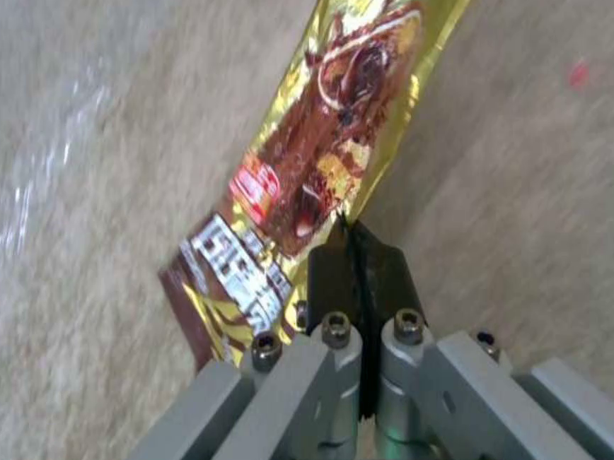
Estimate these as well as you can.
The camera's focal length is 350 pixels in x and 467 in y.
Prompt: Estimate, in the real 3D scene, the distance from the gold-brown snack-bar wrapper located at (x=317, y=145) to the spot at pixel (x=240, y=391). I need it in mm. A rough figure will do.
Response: 83

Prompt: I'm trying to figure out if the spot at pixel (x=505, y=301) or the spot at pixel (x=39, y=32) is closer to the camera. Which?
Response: spot at pixel (x=505, y=301)

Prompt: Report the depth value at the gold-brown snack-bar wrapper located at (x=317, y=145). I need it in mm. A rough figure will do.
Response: 138

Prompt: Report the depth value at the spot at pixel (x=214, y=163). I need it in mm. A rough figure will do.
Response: 185

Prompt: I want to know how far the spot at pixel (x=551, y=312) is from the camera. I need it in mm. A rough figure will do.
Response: 119

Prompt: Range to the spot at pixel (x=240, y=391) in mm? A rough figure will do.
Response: 76

